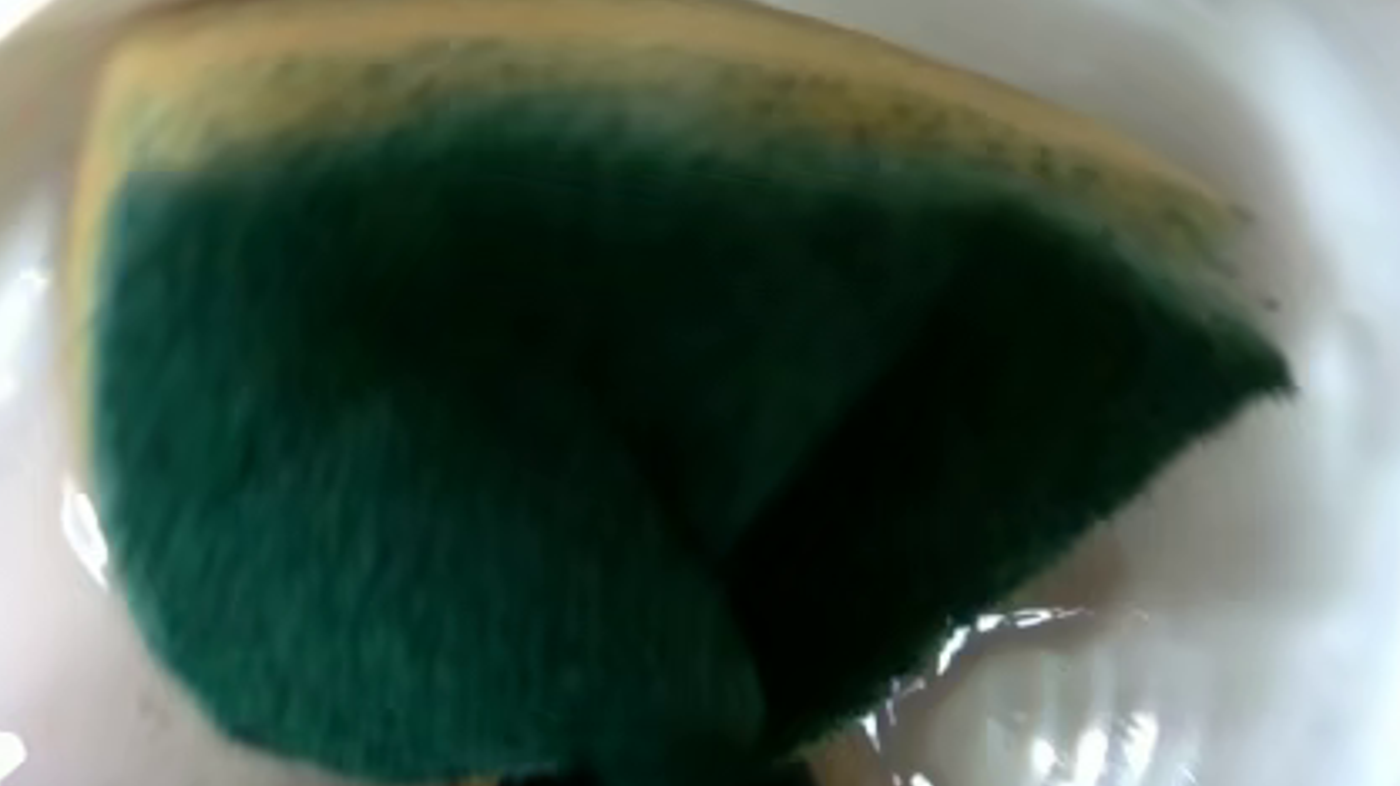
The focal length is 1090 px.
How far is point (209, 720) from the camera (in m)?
0.089
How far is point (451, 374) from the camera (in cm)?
8.0
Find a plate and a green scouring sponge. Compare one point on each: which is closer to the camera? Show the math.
Plate: at (1196, 760), depth ≈ 12.4 cm
Green scouring sponge: at (646, 340), depth ≈ 8.4 cm
Compare the depths: 8.4 < 12.4
Answer: green scouring sponge
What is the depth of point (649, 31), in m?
0.082
